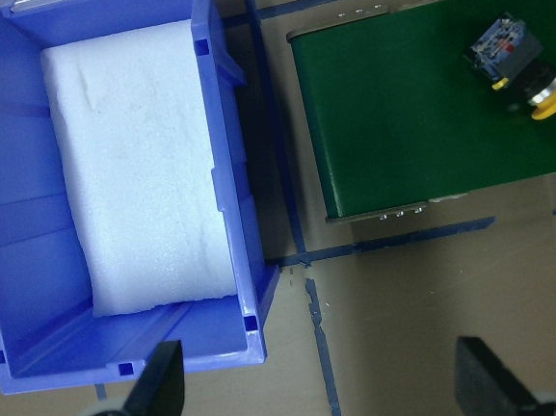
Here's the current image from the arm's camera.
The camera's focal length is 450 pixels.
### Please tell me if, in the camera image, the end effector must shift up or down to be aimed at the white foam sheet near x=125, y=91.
up

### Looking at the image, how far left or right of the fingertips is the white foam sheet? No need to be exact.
left 16 cm

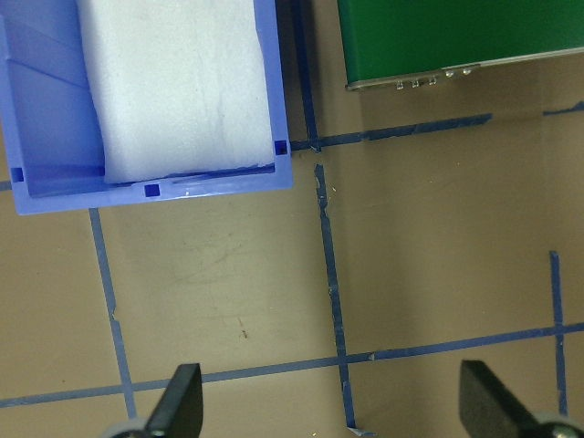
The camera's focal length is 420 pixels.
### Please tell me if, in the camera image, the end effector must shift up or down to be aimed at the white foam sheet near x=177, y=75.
up

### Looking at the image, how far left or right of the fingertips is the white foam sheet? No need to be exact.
left 12 cm

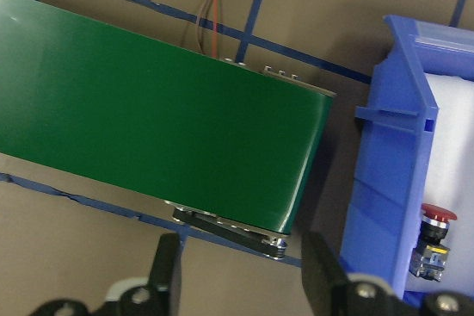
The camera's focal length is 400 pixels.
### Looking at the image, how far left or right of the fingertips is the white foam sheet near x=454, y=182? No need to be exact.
right 27 cm

